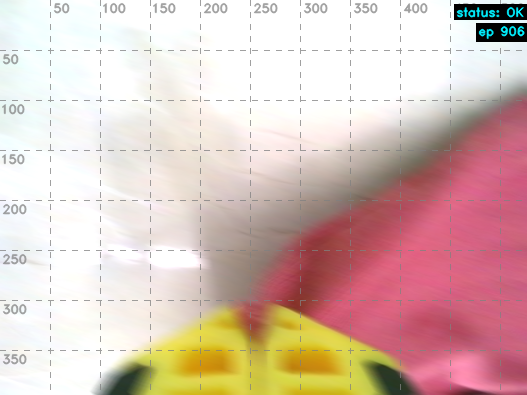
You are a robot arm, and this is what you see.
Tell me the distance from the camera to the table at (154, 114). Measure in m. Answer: 0.121 meters
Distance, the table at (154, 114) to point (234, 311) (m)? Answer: 0.074 meters
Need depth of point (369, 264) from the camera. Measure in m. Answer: 0.135 meters
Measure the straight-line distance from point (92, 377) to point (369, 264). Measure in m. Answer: 0.131 meters
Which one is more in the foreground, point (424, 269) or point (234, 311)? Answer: point (234, 311)
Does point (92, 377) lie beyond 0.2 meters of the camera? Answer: no
